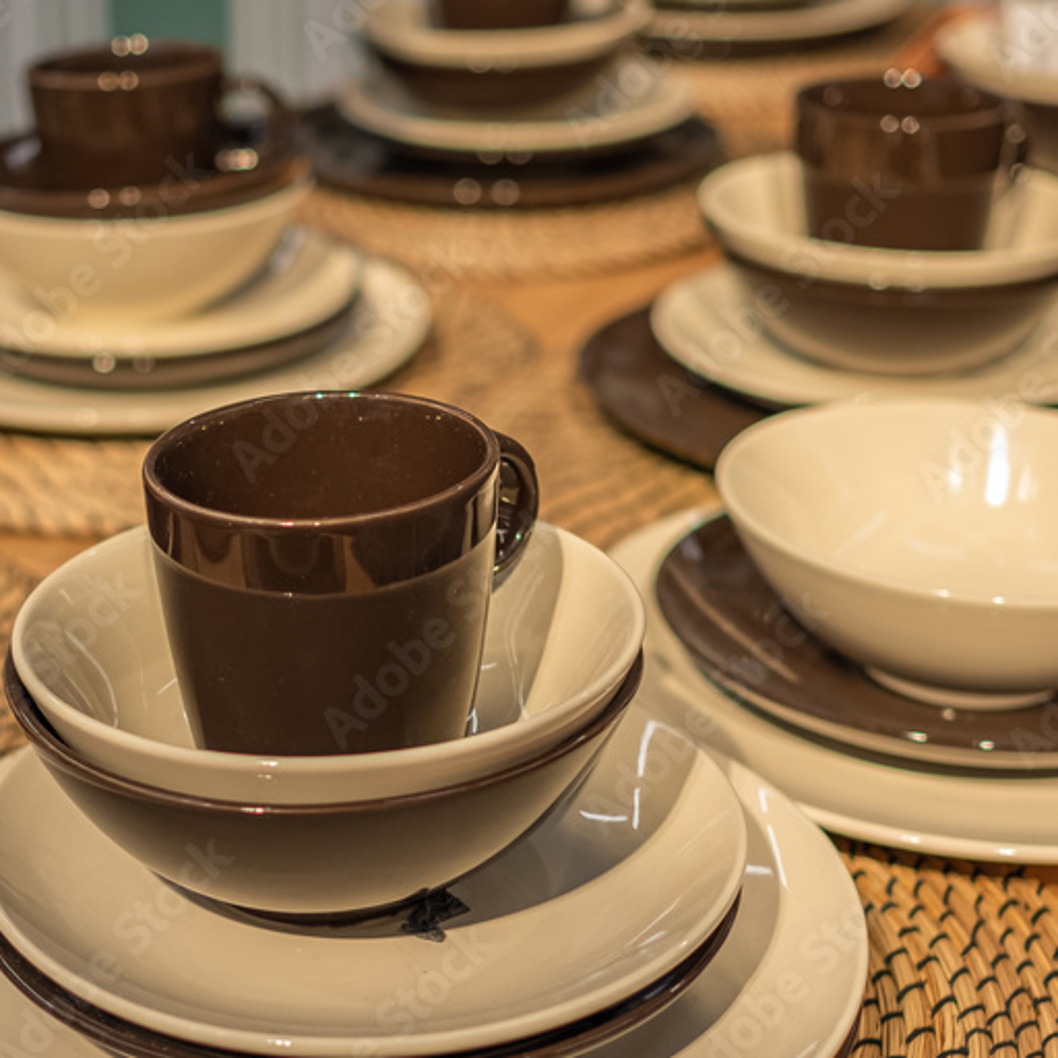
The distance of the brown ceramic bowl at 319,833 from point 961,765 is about 26.4 cm.
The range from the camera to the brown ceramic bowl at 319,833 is 67.8 cm.
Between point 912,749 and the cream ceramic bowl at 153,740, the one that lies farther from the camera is point 912,749.
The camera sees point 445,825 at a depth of 68.3 cm.
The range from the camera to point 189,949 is 72.7 cm.
